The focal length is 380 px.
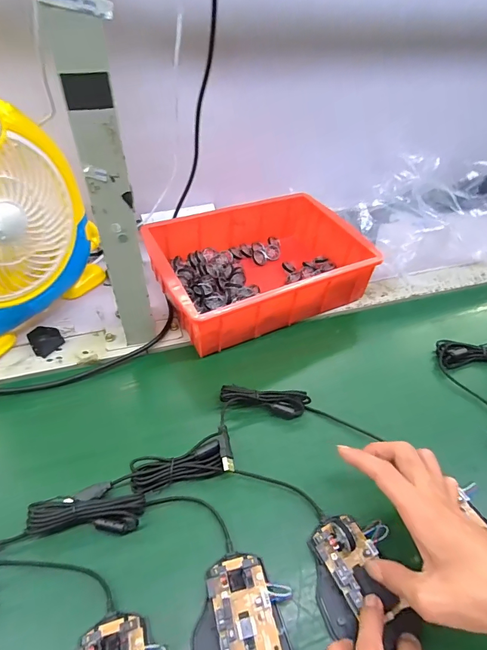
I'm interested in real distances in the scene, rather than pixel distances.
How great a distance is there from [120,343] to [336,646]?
1.241 feet

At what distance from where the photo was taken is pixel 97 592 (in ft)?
1.011

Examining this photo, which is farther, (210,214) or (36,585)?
(210,214)

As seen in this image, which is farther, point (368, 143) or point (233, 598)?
point (368, 143)

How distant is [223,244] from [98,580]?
18.30 inches

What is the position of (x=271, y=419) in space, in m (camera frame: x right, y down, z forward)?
(0.032, 0.110, 0.440)

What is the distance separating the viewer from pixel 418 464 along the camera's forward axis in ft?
1.068

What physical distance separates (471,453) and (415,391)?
95 millimetres

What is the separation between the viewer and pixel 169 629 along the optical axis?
0.292m

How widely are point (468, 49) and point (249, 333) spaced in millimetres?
1085

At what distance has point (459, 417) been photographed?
44.6 centimetres

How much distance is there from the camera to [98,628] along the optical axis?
28.7 cm

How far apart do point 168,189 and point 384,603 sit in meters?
0.570

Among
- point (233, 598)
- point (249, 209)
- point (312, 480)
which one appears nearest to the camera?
point (233, 598)

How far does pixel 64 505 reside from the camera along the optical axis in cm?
34.0

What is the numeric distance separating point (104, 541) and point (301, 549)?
17.5 cm

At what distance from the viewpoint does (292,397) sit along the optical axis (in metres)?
0.436

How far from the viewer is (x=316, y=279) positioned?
496mm

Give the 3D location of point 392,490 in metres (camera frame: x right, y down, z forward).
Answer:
(0.118, 0.131, 0.299)

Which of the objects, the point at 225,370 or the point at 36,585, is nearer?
the point at 36,585

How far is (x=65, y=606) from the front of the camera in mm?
301

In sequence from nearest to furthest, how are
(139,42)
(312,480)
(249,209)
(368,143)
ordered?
(312,480)
(139,42)
(249,209)
(368,143)

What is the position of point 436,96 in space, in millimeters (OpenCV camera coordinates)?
(579, -685, 1133)
